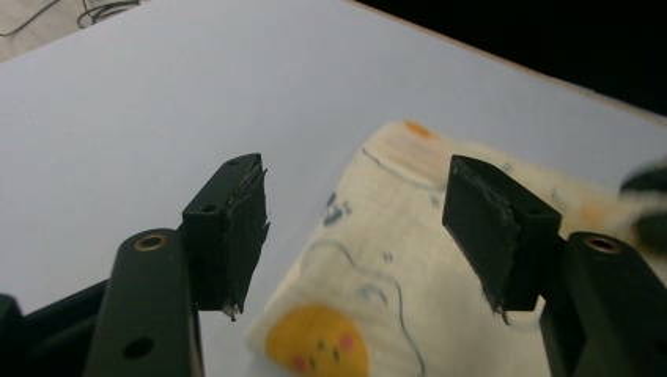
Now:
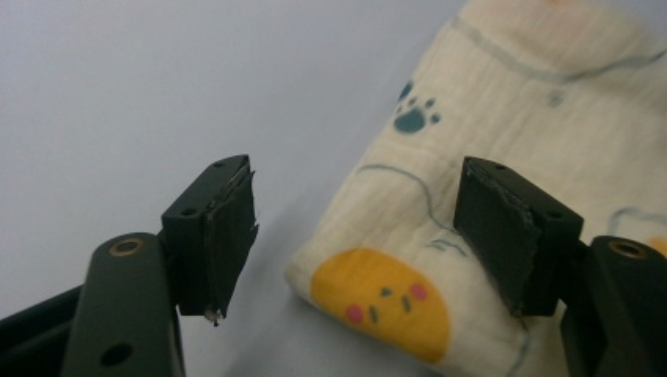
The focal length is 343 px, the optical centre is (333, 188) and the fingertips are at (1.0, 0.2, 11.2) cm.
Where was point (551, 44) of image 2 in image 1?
[425, 166]
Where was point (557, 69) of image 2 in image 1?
[432, 182]
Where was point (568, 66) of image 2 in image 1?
[439, 180]
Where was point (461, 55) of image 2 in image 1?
[368, 172]
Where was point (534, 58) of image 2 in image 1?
[416, 175]
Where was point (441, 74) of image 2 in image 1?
[354, 184]
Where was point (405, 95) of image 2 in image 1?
[330, 203]
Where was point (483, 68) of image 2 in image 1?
[383, 179]
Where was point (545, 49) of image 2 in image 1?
[422, 169]
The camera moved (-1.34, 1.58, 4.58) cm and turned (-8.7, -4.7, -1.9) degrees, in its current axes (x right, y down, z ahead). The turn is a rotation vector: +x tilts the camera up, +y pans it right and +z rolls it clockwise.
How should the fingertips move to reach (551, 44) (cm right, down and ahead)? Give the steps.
Same point in image 1: (425, 166)
Lens distortion: small
Corrected for the turn = (425, 166) rotated by (8.7, 4.7, 1.9) degrees = (460, 115)
Shift in x = 460 - 551 = -91 px
Pixels from centre = 460 - 333 = 127 px
Depth = (focal length · move right - pixels from centre · move ahead) / shift = (343 · (-1.34) - 127 · 4.58) / (-91) = (-459.62 - 581.66) / (-91) = -1041.28 / (-91) = 11.4 cm
Right of the camera = (x - centre x) · depth / focal length = (551 - 333) · 11.4 / 343 = 7.2 cm
Down from the camera = (y - centre y) · depth / focal length = (44 - 188) · 11.4 / 343 = -4.8 cm
Offset = (right, down, depth) - fingertips = (7.2, -4.8, 11.4) - (1.0, 0.2, 11.2) = (6.2, -5.0, 0.2) cm
Is that point where the fingertips would close? no
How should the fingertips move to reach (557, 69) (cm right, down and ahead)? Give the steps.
Same point in image 1: (432, 182)
Lens distortion: small
Corrected for the turn = (432, 182) rotated by (8.7, 4.7, 1.9) degrees = (466, 132)
Shift in x = 466 - 557 = -91 px
Pixels from centre = 466 - 333 = 133 px
Depth = (focal length · move right - pixels from centre · move ahead) / shift = (343 · (-1.34) - 133 · 4.58) / (-91) = (-459.62 - 609.14) / (-91) = -1068.76 / (-91) = 11.7 cm
Right of the camera = (x - centre x) · depth / focal length = (557 - 333) · 11.7 / 343 = 7.6 cm
Down from the camera = (y - centre y) · depth / focal length = (69 - 188) · 11.7 / 343 = -4.1 cm
Offset = (right, down, depth) - fingertips = (7.6, -4.1, 11.7) - (1.0, 0.2, 11.2) = (6.6, -4.3, 0.5) cm
Is that point where the fingertips would close? no
